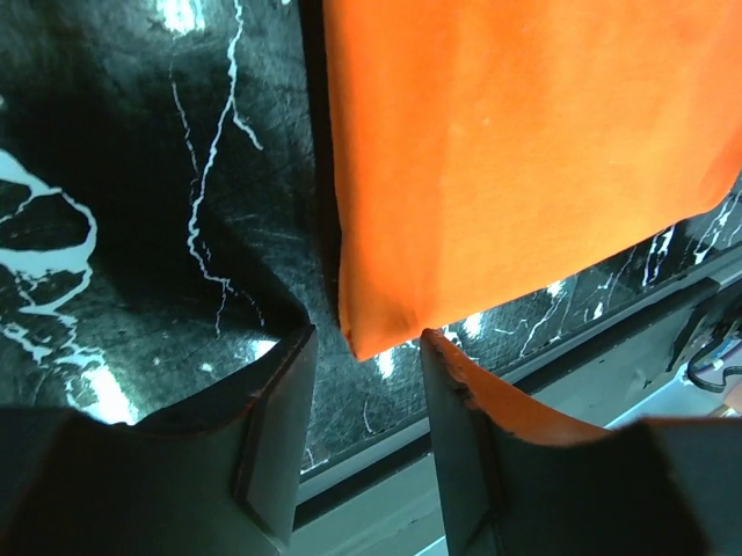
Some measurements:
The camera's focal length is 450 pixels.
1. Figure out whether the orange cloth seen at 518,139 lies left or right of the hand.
Right.
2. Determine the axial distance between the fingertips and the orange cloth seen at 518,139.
35 millimetres.
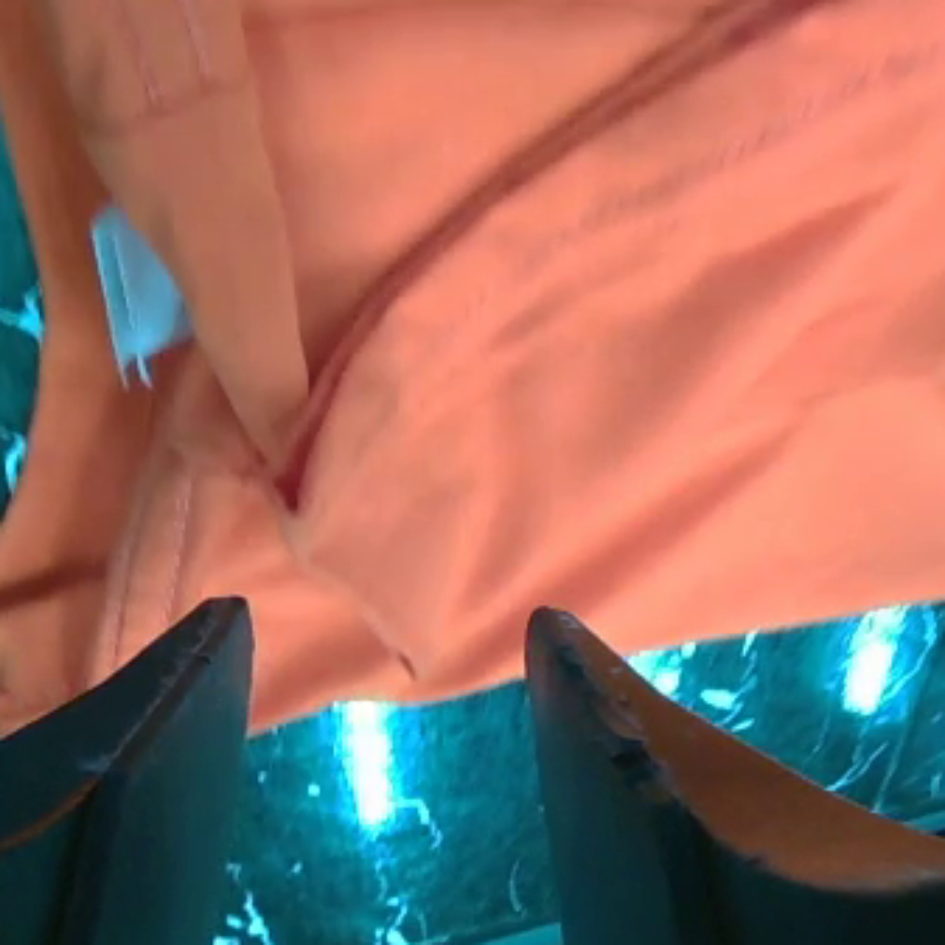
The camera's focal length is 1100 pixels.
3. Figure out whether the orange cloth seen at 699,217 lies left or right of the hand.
Right.
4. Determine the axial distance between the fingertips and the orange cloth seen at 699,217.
74 millimetres.
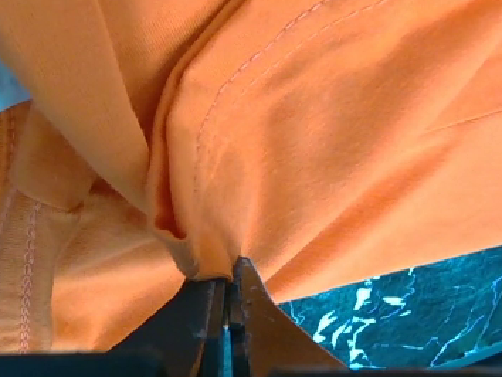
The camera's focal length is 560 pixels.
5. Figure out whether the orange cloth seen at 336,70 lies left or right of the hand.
Right.
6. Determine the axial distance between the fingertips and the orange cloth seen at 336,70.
29 millimetres.
